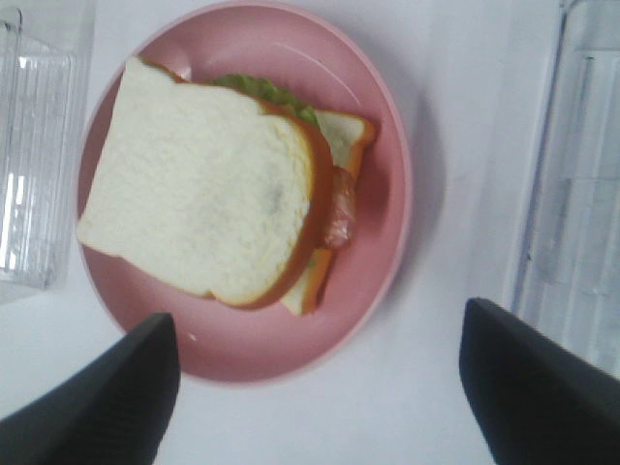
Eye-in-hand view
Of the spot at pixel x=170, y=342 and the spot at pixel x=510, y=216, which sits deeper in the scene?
the spot at pixel x=510, y=216
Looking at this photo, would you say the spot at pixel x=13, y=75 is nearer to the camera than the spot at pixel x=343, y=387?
no
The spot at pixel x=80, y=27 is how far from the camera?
33.4 centimetres
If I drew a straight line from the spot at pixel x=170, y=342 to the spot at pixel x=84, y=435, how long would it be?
4.0 centimetres
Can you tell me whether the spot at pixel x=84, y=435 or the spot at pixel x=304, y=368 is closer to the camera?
the spot at pixel x=84, y=435
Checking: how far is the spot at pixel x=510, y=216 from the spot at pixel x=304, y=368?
12.3 centimetres
